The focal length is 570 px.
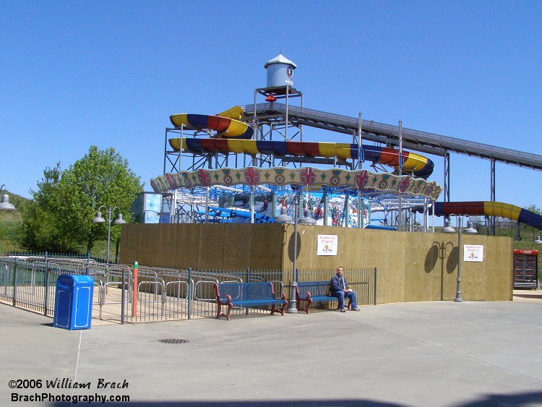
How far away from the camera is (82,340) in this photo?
10.9 metres

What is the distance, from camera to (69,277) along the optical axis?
1209 centimetres

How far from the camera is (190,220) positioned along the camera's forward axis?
31016 mm

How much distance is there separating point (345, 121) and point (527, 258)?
16786mm

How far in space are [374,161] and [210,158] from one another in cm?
1213

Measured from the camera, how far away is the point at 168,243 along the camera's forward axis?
21.5 m

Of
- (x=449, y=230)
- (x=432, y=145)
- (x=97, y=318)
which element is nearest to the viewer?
(x=97, y=318)

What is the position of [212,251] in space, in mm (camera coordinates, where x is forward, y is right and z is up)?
(19516, -2005, -1669)

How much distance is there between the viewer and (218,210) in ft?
112

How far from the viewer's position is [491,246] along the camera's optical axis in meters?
23.7

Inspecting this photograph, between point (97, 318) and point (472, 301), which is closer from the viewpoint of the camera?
point (97, 318)

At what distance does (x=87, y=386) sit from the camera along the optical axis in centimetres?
761

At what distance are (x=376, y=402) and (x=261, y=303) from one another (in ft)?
26.2

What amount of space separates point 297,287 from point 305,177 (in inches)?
330

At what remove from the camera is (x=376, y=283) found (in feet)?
64.9

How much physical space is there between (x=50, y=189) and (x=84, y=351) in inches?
1738

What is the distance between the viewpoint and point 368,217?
40750 mm

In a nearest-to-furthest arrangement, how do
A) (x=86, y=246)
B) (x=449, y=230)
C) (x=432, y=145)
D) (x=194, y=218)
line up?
(x=449, y=230) → (x=194, y=218) → (x=432, y=145) → (x=86, y=246)

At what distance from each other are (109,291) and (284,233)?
25.5 ft

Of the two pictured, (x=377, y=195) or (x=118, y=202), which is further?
(x=118, y=202)

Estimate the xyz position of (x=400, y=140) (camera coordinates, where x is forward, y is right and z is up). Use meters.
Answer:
(31.47, 7.21, 3.49)

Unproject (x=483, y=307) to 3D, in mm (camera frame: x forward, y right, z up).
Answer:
(20297, 7605, -3731)

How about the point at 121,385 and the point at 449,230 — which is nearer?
the point at 121,385
